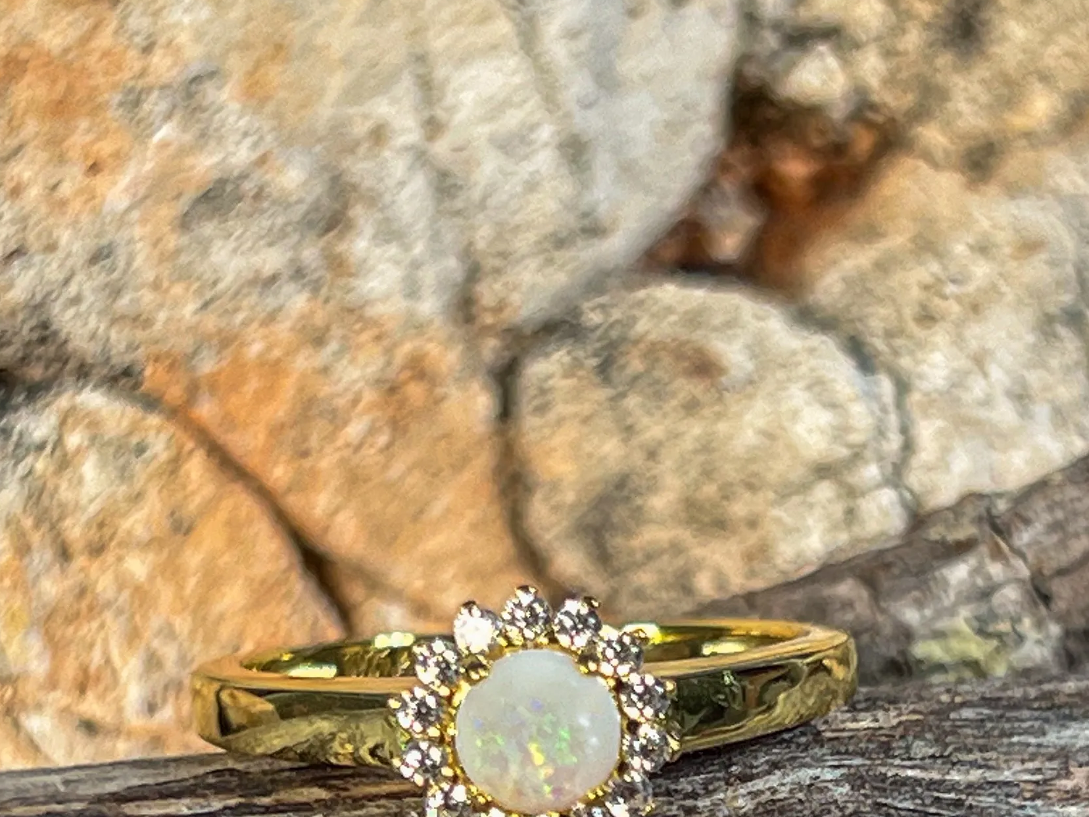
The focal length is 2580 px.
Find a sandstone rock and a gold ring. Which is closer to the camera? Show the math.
Sandstone rock: pixel (701, 448), depth ≈ 10.4 cm
Gold ring: pixel (527, 713), depth ≈ 7.7 cm
Compare the depths: 7.7 < 10.4
Closer: gold ring
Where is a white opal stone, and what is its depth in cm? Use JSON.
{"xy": [538, 733], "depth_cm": 7.6}
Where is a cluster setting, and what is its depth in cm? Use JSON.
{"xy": [534, 729], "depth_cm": 7.7}
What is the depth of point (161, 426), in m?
0.097
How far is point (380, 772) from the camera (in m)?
0.080
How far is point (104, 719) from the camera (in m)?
0.098
